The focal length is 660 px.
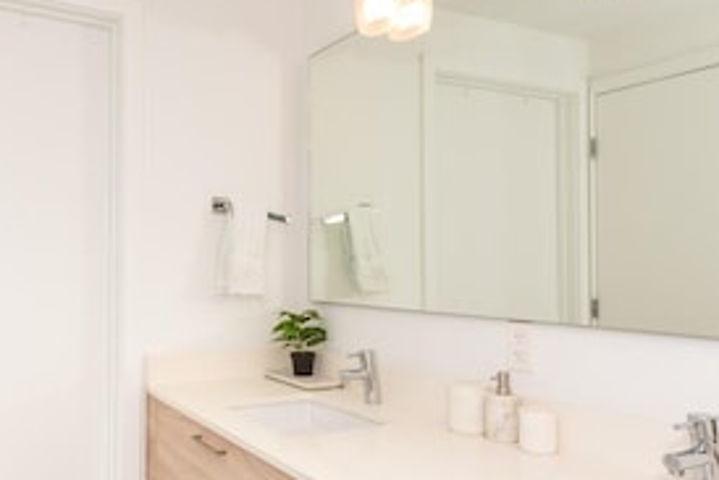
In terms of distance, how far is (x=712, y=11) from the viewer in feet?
4.37

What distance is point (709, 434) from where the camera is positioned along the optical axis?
1185 mm

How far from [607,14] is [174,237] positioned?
53.3 inches

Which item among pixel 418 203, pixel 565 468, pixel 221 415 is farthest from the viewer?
pixel 418 203

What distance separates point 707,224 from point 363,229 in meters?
1.04

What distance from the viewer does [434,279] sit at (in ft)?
6.23

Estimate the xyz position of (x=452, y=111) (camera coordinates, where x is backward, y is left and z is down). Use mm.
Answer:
(-1880, -232, -346)

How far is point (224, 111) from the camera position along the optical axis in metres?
2.24

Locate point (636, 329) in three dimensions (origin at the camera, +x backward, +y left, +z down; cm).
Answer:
(-140, -53, 18)

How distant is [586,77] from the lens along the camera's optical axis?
153 cm

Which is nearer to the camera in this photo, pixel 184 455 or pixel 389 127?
pixel 184 455

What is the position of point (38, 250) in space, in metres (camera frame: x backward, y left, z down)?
(-1.93, 1.01, 0.03)

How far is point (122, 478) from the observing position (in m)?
1.97

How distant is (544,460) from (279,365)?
1.12 meters

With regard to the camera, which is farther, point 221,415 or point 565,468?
point 221,415

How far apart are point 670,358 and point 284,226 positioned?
1376mm

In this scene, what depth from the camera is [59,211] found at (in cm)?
197

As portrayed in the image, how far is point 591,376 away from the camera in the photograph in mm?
1475

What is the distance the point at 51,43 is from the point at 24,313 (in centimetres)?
85

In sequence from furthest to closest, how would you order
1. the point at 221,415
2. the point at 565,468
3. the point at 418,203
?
the point at 418,203 → the point at 221,415 → the point at 565,468

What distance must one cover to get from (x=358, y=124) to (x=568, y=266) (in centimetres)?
90

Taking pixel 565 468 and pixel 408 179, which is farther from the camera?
pixel 408 179

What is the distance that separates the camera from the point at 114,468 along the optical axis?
199cm
